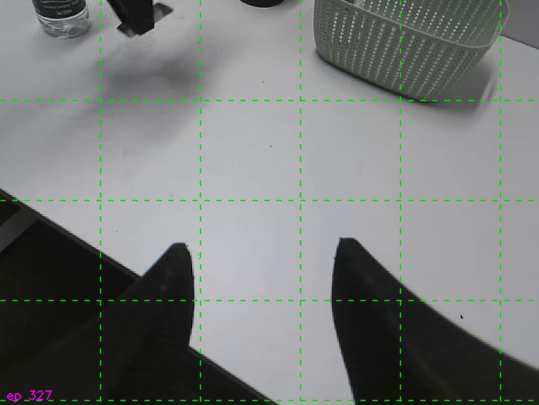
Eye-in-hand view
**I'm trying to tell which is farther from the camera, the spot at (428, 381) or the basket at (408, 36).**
basket at (408, 36)

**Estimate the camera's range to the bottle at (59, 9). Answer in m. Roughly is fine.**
0.49

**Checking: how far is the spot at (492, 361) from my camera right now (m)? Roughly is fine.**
0.07

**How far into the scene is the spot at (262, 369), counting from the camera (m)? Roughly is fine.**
0.32

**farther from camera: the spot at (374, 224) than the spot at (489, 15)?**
no

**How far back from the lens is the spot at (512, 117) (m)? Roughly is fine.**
0.49

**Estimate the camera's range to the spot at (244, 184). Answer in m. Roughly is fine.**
0.41

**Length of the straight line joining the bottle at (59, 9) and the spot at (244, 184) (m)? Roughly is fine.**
0.31

